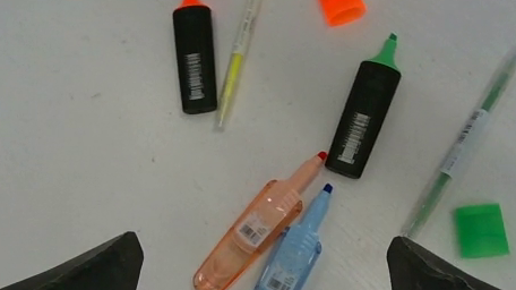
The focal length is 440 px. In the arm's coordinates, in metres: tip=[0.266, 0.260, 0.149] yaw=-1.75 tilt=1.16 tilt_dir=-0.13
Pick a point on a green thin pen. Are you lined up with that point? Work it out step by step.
Green thin pen: at (454, 162)
Spot straight below the gripper: (293, 279)
Gap right in the image ≈ 0.100 m
Gap up in the image ≈ 0.071 m
Image right, in the arm's axes = (cos(yaw), sin(yaw)) = (cos(-1.75), sin(-1.75)) = (-0.178, -0.984)
Image up, in the arm's axes = (-sin(yaw), cos(yaw)) = (0.984, -0.178)
Move = gap right × image right + gap up × image up = 0.100 × (-0.178, -0.984) + 0.071 × (0.984, -0.178) = (0.052, -0.111) m
Target = tip + move = (0.266, 0.260) + (0.052, -0.111) = (0.318, 0.149) m
Length of the move = √(0.052² + (-0.111)²) = 0.123 m
Lined up (within 0.02 m)? 0.123 ≥ 0.02, so no
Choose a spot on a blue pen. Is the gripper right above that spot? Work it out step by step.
Blue pen: at (298, 248)
Spot straight below the gripper: (293, 279)
Gap right in the image ≈ 0.003 m
Gap up in the image ≈ 0.018 m
Image right, in the arm's axes = (cos(yaw), sin(yaw)) = (cos(-1.75), sin(-1.75)) = (-0.178, -0.984)
Image up, in the arm's axes = (-sin(yaw), cos(yaw)) = (0.984, -0.178)
Move = gap right × image right + gap up × image up = 0.003 × (-0.178, -0.984) + 0.018 × (0.984, -0.178) = (0.017, -0.006) m
Target = tip + move = (0.266, 0.260) + (0.017, -0.006) = (0.283, 0.254) m
Length of the move = √(0.017² + (-0.006)²) = 0.018 m
Lined up (within 0.02 m)? 0.018 < 0.02, so yes
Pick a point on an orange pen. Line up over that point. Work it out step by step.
Orange pen: at (275, 205)
Spot straight below the gripper: (293, 279)
Gap right in the image ≈ -0.011 m
Gap up in the image ≈ 0.044 m
Image right, in the arm's axes = (cos(yaw), sin(yaw)) = (cos(-1.75), sin(-1.75)) = (-0.178, -0.984)
Image up, in the arm's axes = (-sin(yaw), cos(yaw)) = (0.984, -0.178)
Move = gap right × image right + gap up × image up = -0.011 × (-0.178, -0.984) + 0.044 × (0.984, -0.178) = (0.045, 0.003) m
Target = tip + move = (0.266, 0.260) + (0.045, 0.003) = (0.311, 0.263) m
Length of the move = √(0.045² + 0.003²) = 0.045 m
Lined up already (within 0.02 m)? 0.045 ≥ 0.02, so no
